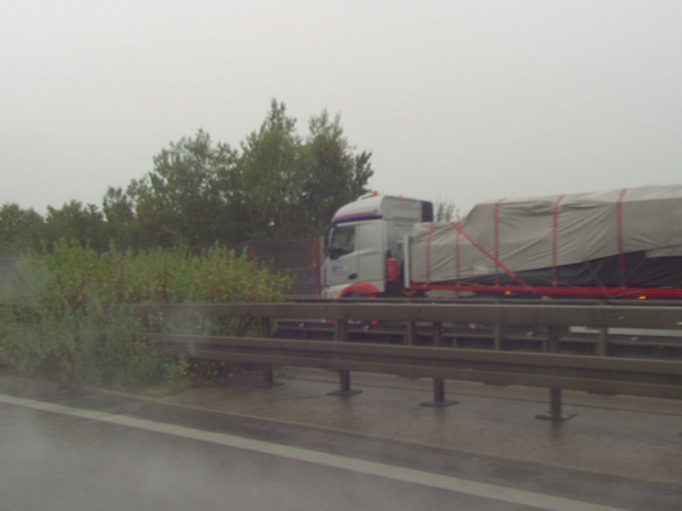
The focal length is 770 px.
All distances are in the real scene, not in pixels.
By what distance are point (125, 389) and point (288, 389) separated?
2468mm

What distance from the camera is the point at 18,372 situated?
40.2 ft

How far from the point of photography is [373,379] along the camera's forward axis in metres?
8.27

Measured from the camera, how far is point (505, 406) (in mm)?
8662

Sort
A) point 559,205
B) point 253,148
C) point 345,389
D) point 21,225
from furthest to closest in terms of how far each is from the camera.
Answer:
point 21,225 > point 253,148 > point 559,205 > point 345,389

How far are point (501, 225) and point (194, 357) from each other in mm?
9488

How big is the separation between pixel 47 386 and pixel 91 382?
127cm

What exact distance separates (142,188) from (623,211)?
45755mm

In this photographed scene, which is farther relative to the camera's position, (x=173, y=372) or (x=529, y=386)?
(x=173, y=372)

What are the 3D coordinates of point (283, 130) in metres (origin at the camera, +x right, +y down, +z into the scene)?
(-3.52, -7.44, 47.21)

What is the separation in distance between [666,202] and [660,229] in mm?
538

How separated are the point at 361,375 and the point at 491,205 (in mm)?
12113

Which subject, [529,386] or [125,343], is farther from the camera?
[125,343]

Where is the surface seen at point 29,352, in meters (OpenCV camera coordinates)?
(-5.11, 1.54, 12.51)

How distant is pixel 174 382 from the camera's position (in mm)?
10472

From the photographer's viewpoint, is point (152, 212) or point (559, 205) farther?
point (152, 212)

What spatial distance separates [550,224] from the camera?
16.5 metres

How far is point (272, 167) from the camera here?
4443cm

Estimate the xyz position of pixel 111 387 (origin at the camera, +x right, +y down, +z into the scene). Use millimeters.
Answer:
(-3359, 1876, 11149)

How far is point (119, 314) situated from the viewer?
37.6 ft

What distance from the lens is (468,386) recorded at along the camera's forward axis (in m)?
7.51

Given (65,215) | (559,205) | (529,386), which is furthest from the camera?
(65,215)

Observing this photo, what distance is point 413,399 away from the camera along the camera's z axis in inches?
359
